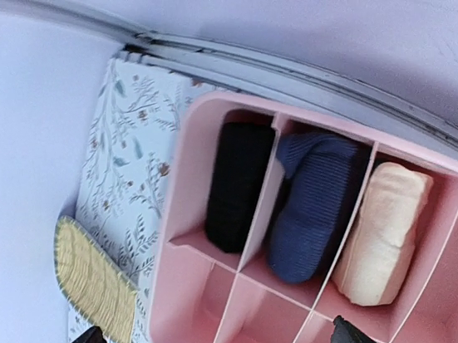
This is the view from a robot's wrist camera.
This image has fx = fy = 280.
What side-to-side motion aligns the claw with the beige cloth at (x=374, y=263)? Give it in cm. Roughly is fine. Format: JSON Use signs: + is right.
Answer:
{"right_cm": 10}
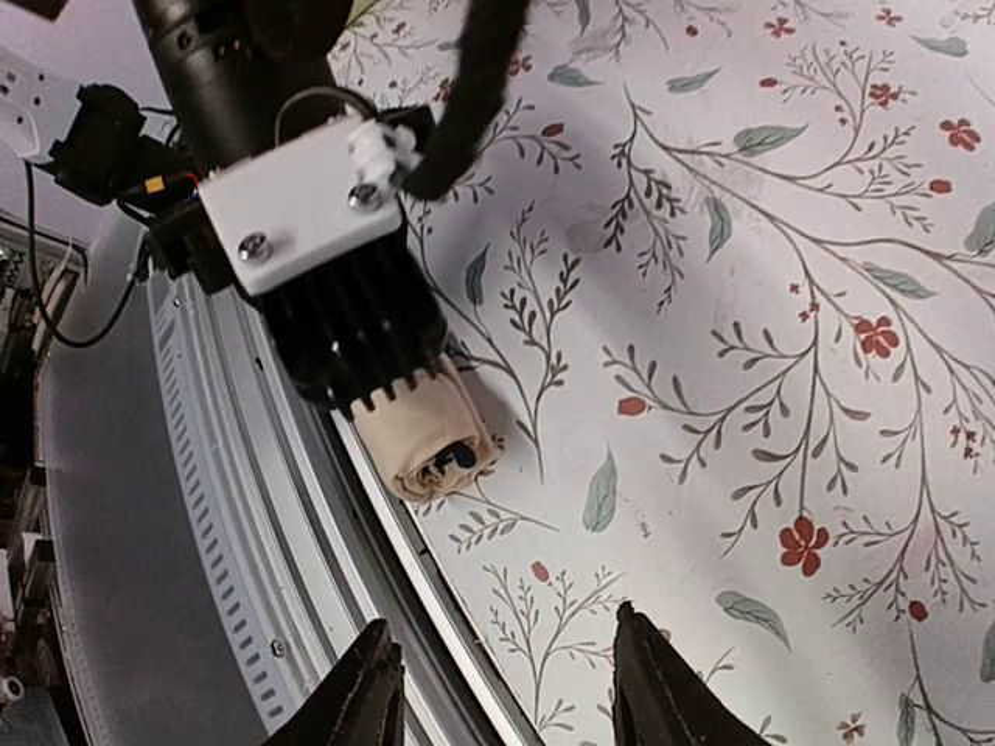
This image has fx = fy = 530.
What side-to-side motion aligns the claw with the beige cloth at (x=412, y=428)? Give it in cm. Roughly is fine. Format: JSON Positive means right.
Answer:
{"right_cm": -3}
